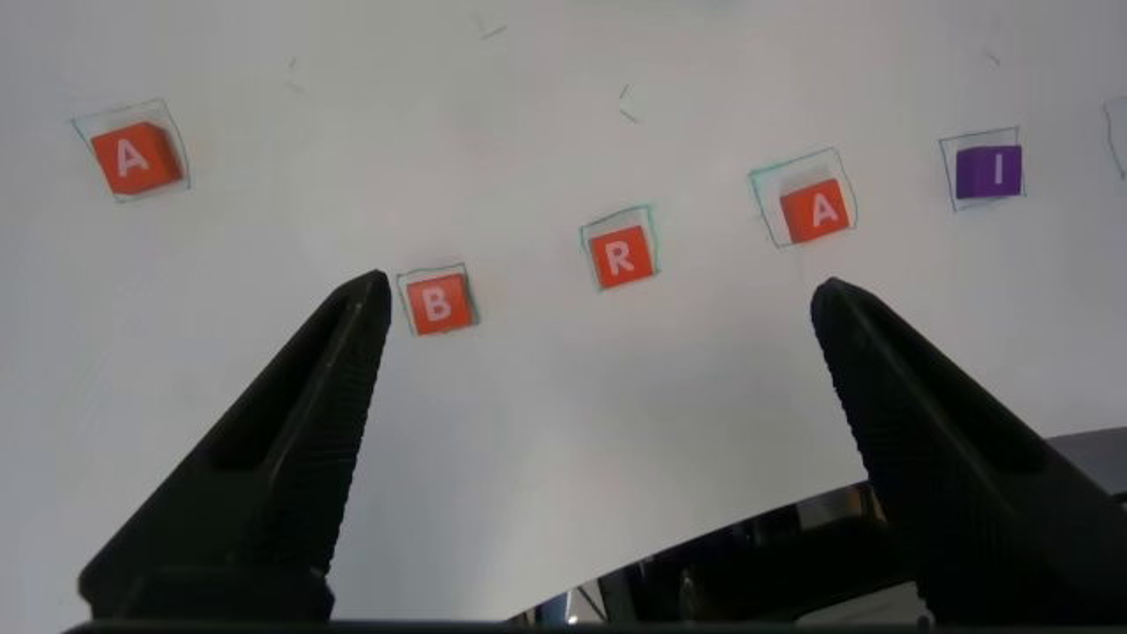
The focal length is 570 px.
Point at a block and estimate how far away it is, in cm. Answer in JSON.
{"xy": [988, 166], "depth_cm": 33.4}
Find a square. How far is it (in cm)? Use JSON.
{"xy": [784, 178], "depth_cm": 33.9}
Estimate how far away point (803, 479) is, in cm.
35.7
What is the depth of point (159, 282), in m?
0.315
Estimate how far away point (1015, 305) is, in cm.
35.9
